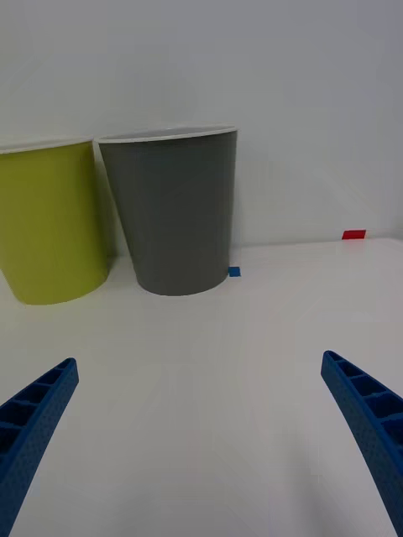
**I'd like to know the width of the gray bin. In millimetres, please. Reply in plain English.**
The gray bin is roughly 164mm across.

